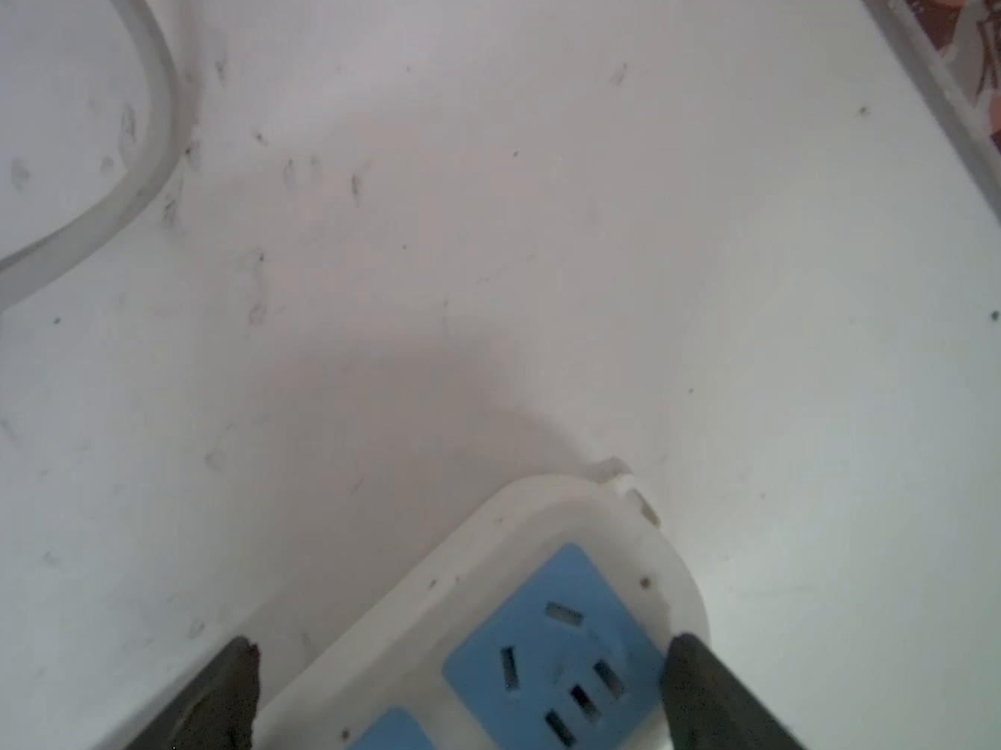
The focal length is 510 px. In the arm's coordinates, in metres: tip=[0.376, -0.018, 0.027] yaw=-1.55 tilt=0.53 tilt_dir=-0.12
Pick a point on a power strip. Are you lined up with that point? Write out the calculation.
Power strip: at (503, 726)
Going straight down, the gripper lands at: (458, 661)
Error right in the picture ≈ 0.007 m
Error up in the picture ≈ -0.006 m
Picture right, in the arm's axes = (cos(yaw), sin(yaw)) = (cos(-1.55), sin(-1.55)) = (0.021, -1.000)
Picture up, in the arm's axes = (-sin(yaw), cos(yaw)) = (1.000, 0.021)
Move = error right × picture right + error up × picture up = 0.007 × (0.021, -1.000) + (-0.006) × (1.000, 0.021) = (-0.006, -0.007) m
Goal = tip + move = (0.376, -0.018) + (-0.006, -0.007) = (0.370, -0.025) m
Length of the move = √((-0.006)² + (-0.007)²) = 0.009 m
Lined up (within 0.02 m)? 0.009 < 0.02, so yes
